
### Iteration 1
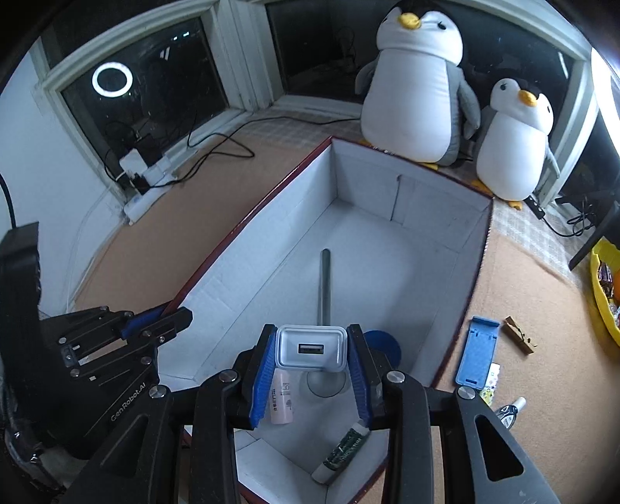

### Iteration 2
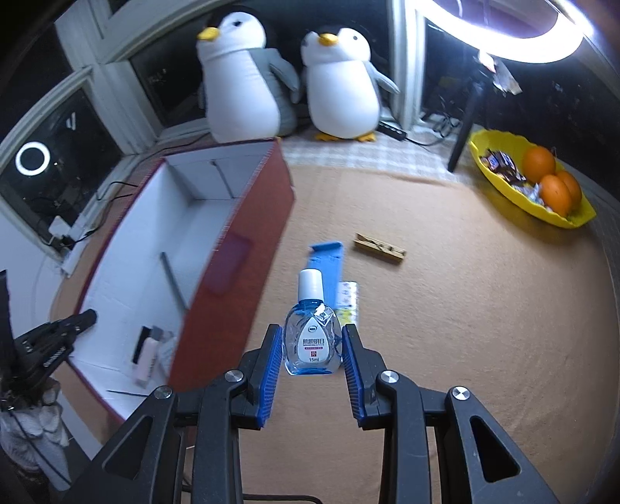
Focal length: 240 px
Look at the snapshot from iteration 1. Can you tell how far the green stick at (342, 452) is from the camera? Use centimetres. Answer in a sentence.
The depth at the green stick at (342, 452) is 16.5 cm.
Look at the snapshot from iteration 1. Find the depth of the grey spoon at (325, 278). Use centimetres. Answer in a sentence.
The estimated depth of the grey spoon at (325, 278) from the camera is 26.6 cm.
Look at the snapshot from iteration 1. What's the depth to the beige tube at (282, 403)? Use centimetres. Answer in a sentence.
The photo places the beige tube at (282, 403) at a depth of 19.8 cm.
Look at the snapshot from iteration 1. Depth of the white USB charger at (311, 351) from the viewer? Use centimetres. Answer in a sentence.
The distance from the camera to the white USB charger at (311, 351) is 10.8 cm.
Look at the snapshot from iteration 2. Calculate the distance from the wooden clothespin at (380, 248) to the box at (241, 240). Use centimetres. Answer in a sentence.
A straight line from the wooden clothespin at (380, 248) to the box at (241, 240) would be 14.6 cm long.
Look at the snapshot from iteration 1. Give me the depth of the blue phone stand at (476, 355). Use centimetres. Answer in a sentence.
The camera sees the blue phone stand at (476, 355) at a depth of 19.5 cm.
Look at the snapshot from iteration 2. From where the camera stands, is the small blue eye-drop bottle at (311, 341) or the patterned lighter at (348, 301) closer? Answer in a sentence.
Looking at the small blue eye-drop bottle at (311, 341) and the patterned lighter at (348, 301), what sits nearer the lens is the small blue eye-drop bottle.
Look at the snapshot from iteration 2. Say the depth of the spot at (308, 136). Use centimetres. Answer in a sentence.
The estimated depth of the spot at (308, 136) from the camera is 40.1 cm.
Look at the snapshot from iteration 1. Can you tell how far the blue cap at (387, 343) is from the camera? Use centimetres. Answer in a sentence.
The camera sees the blue cap at (387, 343) at a depth of 21.0 cm.
